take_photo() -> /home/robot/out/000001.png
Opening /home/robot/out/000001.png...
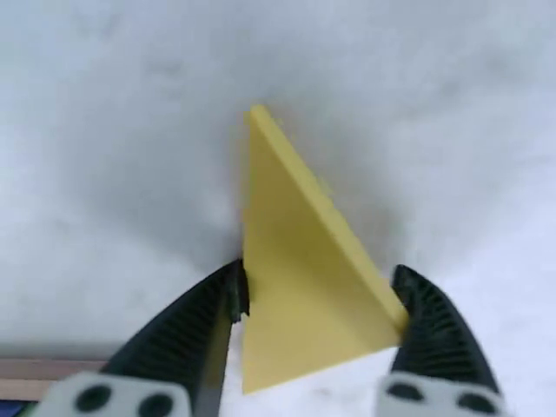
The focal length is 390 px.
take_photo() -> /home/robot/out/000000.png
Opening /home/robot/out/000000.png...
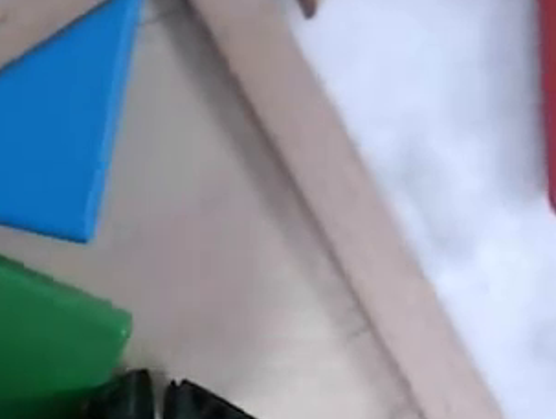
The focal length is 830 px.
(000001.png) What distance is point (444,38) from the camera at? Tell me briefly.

Looks like 8.1 centimeters.

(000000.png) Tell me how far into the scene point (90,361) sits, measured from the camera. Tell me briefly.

Roughly 11.3 centimeters from the viewpoint.

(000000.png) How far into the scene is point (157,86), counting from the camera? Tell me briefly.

Close to 11.3 centimeters.

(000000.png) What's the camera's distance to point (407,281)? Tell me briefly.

12.2 centimeters or so.

